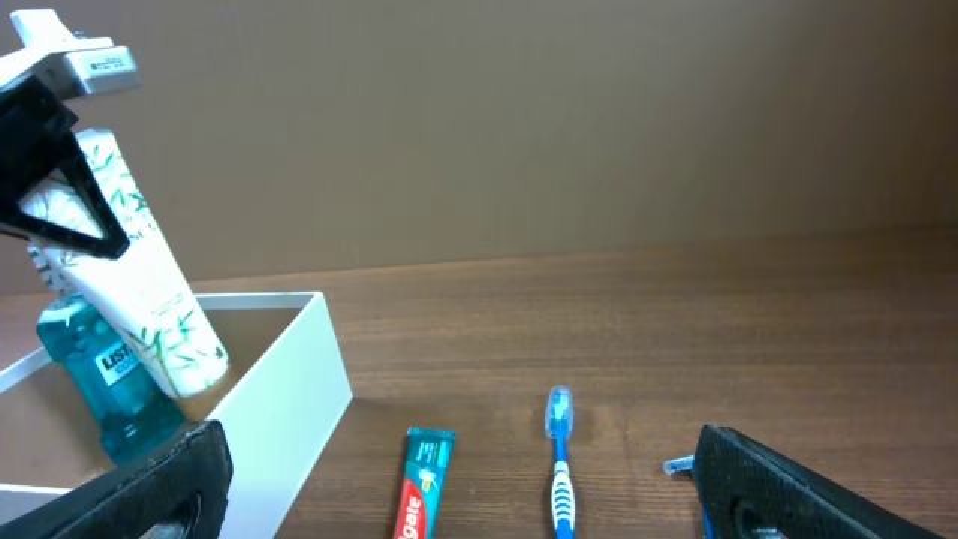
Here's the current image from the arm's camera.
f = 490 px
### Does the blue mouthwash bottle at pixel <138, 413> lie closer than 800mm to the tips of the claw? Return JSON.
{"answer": true}

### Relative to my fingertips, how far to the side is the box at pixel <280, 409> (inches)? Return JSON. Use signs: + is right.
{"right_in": -4.8}

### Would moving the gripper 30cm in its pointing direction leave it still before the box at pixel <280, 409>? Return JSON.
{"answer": false}

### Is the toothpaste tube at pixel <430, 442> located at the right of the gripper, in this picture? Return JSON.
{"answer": false}

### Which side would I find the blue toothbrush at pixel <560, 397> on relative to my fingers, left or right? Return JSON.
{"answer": "right"}

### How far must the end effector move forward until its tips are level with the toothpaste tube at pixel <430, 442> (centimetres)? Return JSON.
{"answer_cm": 18.3}

